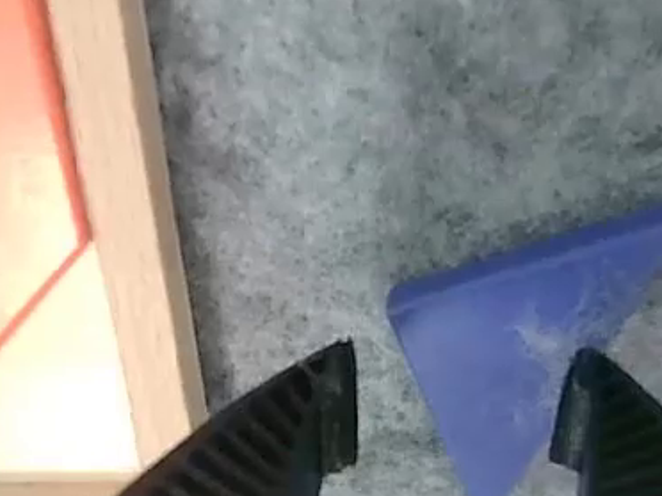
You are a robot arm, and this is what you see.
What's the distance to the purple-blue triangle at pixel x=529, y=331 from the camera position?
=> 12.4 centimetres
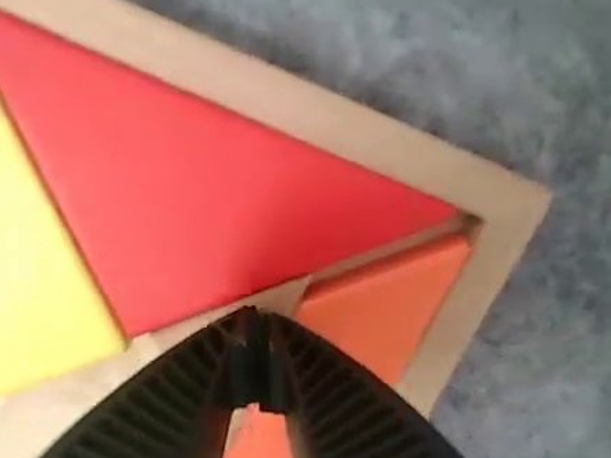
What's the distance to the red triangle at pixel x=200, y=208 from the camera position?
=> 11.7 centimetres
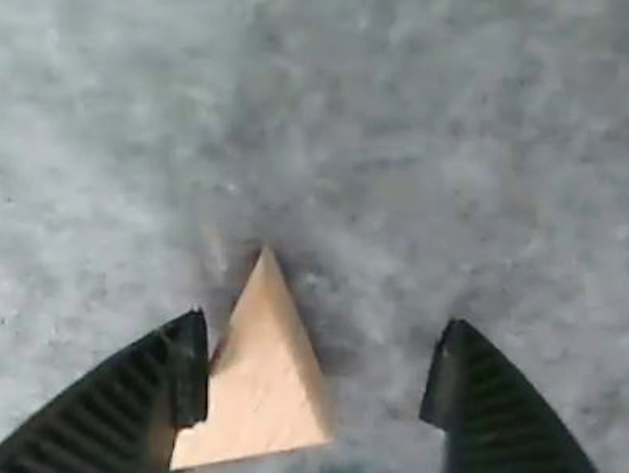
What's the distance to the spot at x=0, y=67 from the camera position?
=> 10.0 centimetres
